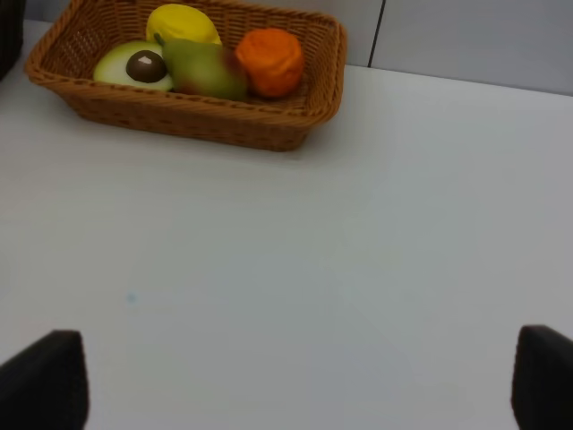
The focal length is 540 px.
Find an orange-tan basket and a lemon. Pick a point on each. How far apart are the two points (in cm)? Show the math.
Orange-tan basket: pixel (180, 117), depth: about 51.4 cm
Lemon: pixel (183, 21), depth: about 56.1 cm
Gap in the image plane: about 10.7 cm
Depth gap = 56.1 - 51.4 = 4.7 cm
Total distance = sqrt(gap in the image plane^2 + depth gap^2) = sqrt(10.7^2 + 4.7^2) = 11.7 cm
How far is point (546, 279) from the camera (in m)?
0.471
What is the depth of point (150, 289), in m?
0.431
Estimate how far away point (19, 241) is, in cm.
45.2
